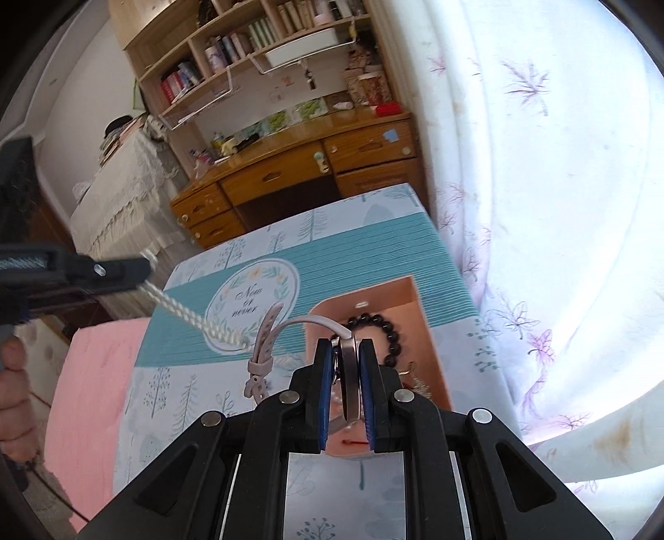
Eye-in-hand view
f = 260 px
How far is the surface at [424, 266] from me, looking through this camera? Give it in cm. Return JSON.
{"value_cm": 35.0}
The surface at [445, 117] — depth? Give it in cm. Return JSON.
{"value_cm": 47.2}
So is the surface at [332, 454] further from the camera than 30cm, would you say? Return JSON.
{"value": false}
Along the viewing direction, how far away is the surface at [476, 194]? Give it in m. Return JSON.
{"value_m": 0.441}
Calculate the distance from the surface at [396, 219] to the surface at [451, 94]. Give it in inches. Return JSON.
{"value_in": 10.5}
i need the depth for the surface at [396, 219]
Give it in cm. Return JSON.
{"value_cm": 44.2}
